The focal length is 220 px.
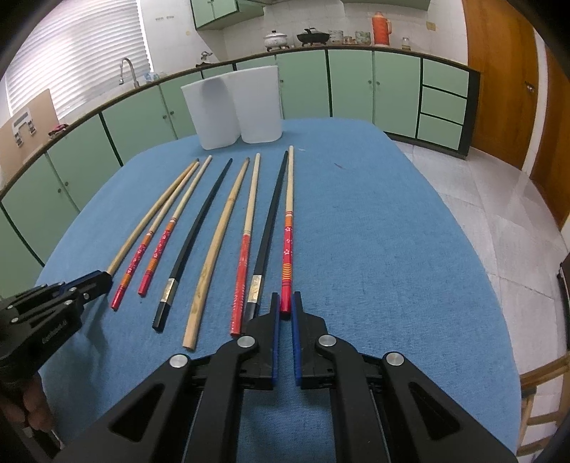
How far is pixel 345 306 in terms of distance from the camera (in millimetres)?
122

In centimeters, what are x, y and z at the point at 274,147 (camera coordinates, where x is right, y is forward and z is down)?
(-1.5, 29.7, -13.8)

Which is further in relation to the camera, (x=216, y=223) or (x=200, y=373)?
(x=216, y=223)

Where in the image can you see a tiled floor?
[499,199]

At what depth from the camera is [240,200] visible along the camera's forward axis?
0.21 meters

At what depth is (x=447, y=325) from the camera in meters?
0.10

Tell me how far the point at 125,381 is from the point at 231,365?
10.7 centimetres

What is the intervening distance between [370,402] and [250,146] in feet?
1.11

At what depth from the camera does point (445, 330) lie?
97 millimetres

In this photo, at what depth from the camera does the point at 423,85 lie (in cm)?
103.3

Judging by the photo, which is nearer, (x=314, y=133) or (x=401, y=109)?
(x=314, y=133)

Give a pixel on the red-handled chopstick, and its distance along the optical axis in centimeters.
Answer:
[288, 242], 15.9 centimeters

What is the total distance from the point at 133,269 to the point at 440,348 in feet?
0.78

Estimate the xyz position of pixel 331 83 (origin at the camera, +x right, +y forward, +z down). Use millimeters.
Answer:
(378, 1397, -1288)

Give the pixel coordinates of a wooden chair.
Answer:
(545, 392)

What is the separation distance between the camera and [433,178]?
3.551 ft

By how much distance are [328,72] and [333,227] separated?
1.81 metres

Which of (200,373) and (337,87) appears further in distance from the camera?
(337,87)

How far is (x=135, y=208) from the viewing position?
24.0 cm

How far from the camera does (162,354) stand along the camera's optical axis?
109 millimetres
